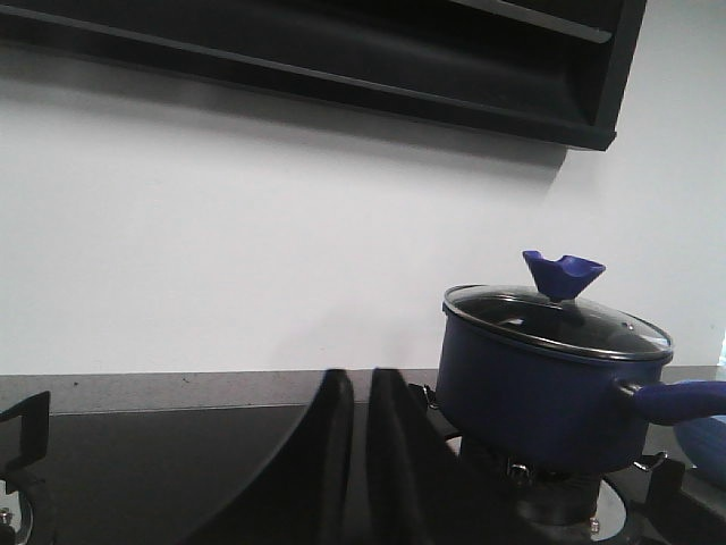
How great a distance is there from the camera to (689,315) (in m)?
0.883

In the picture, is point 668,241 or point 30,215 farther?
point 668,241

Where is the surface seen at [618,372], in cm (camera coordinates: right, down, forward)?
(16.1, 7.8, 35.6)

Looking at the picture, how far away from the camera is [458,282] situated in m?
0.715

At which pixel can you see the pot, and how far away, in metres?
(545, 386), 0.362 metres

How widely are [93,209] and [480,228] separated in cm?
44.2

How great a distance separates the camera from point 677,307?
869mm

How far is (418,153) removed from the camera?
2.164ft

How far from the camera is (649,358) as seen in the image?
36.2 centimetres

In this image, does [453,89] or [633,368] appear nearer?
[633,368]

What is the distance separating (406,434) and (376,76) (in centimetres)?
52.1

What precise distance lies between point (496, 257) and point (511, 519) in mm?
681

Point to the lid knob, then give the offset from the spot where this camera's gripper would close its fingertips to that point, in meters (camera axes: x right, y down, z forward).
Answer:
(562, 273), offset (0.146, -0.016, 0.295)

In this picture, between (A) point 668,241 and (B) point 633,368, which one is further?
(A) point 668,241

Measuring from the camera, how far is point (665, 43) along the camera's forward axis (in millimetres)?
755

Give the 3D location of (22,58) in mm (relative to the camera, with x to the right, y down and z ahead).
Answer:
(-302, -169, 499)

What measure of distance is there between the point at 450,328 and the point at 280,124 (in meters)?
0.300

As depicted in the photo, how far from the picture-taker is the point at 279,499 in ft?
0.223

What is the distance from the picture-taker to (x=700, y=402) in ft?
1.053
